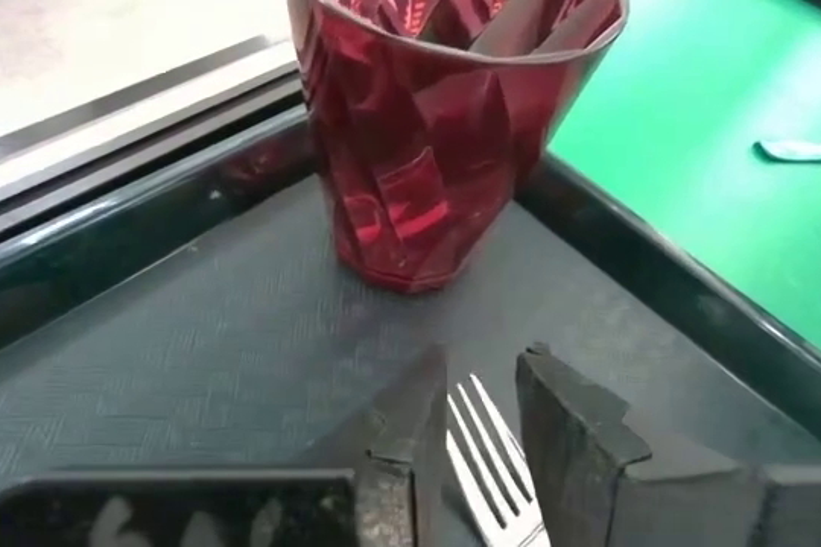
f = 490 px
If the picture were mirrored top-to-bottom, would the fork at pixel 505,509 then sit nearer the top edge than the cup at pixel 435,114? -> yes
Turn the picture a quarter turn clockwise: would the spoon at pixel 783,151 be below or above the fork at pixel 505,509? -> below
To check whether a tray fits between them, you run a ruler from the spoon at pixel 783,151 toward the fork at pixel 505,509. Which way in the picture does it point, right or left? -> left
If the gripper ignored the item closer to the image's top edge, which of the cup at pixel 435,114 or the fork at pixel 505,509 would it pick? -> the fork
